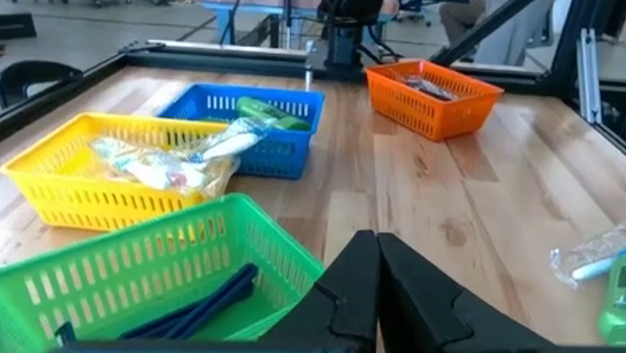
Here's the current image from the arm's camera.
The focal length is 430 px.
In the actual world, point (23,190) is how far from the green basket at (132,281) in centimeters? Approximately 12.8 centimeters.
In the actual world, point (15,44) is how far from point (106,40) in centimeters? Approximately 70.0 centimeters.
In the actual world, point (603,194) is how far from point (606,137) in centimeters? Approximately 17.7 centimeters.
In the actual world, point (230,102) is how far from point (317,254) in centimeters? Approximately 23.5 centimeters.
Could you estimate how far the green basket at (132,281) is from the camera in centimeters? Approximately 27.2 centimeters.
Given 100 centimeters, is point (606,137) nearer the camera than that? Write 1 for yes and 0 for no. 1
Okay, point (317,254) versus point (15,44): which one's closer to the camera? Point (317,254).
